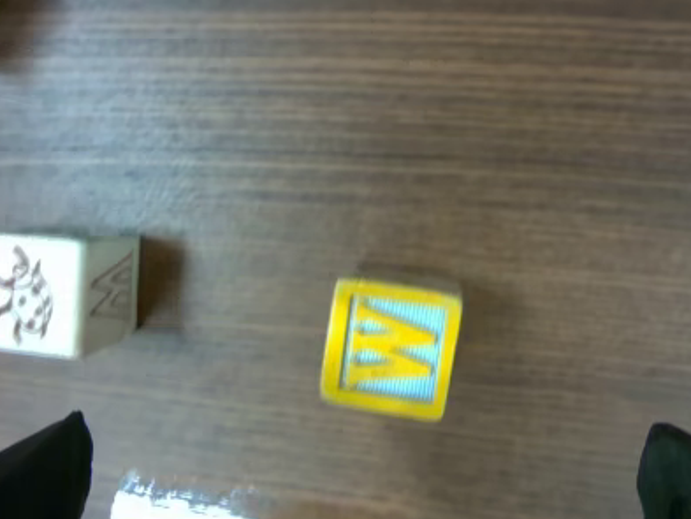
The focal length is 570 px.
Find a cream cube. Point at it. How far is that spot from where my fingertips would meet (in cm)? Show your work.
Where the fingertips would meet: pixel (364, 450), depth: about 9.5 cm
Cream cube: pixel (55, 294), depth: about 14.4 cm
Forward = object depth - fingertip depth = 14.4 - 9.5 = 4.9 cm
Right of the fingertips: about -7.9 cm
Down from the fingertips: about -2.1 cm
Distance = sqrt(forward^2 + right^2 + down^2) = sqrt(4.9^2 + (-7.9)^2 + (-2.1)^2) = 9.5 cm
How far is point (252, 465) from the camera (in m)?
0.171
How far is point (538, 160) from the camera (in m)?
0.155
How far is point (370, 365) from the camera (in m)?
0.133
